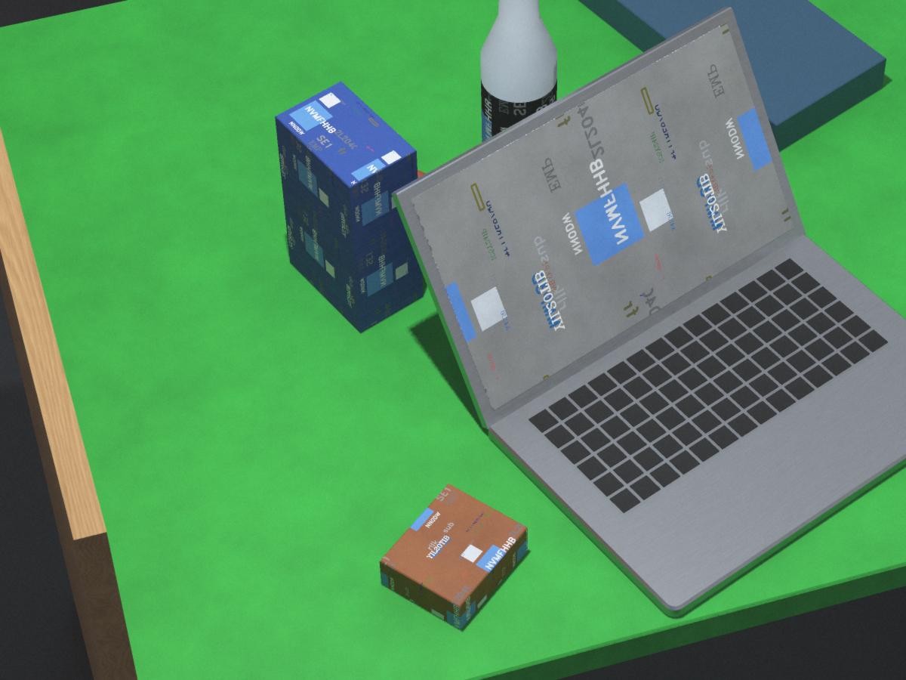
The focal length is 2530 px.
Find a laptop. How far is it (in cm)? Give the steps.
Pixel: (661, 319)
Opposite edges: (545, 107), (788, 542)
Apparent size = sqrt((788 - 545)^2 + (542 - 107)^2) = 498 px
Physical size: about 36.5 cm
Depth = focal length * physical size / apparent size = 2530 * 36.5 / 498 = 185.4 cm
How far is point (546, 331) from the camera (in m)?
1.906
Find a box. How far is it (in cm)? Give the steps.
Pixel: (454, 555)
Opposite edges: (413, 602), (493, 508)
Apparent size = sqrt((493 - 413)^2 + (602 - 508)^2) = 123 px
Physical size: about 8.9 cm
Depth = focal length * physical size / apparent size = 2530 * 8.9 / 123 = 183.1 cm
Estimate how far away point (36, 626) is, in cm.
283.6
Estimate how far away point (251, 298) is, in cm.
200.0
